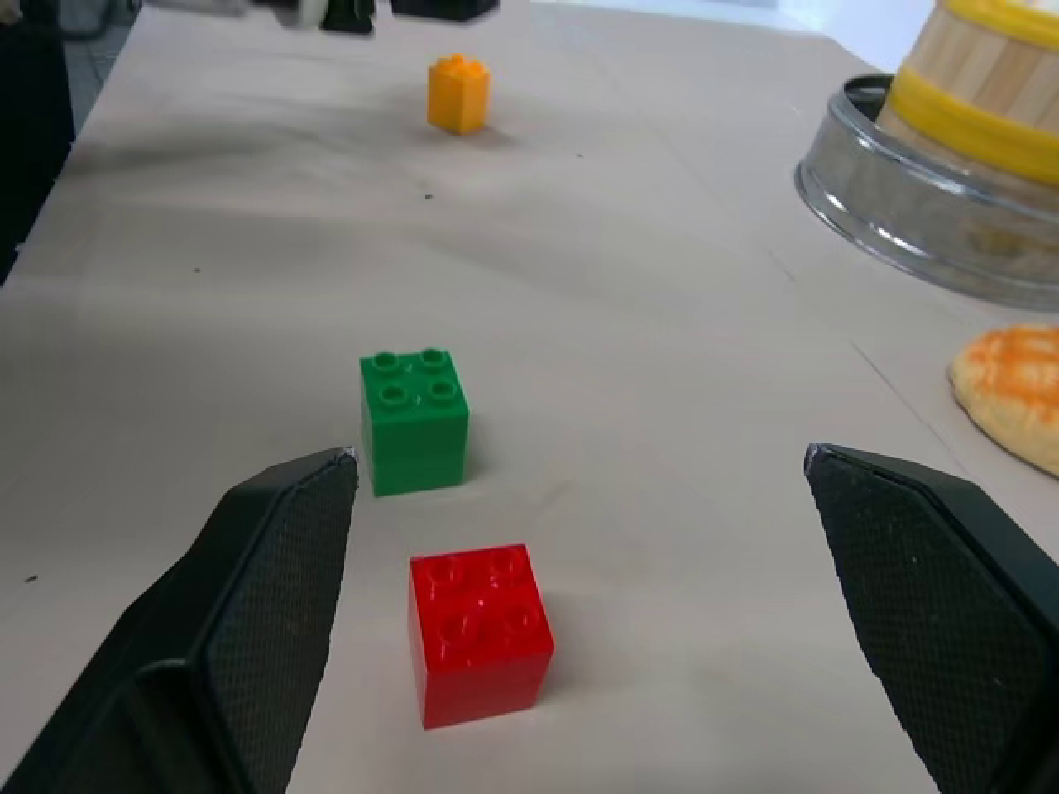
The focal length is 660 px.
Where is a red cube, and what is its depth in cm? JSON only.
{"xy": [483, 645], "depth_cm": 15.3}
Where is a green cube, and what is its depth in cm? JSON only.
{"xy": [414, 404], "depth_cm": 20.7}
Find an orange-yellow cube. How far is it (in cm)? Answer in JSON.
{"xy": [457, 103], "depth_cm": 41.8}
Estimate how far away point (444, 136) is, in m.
0.42
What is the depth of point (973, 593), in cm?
6.5
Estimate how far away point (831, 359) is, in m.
0.32
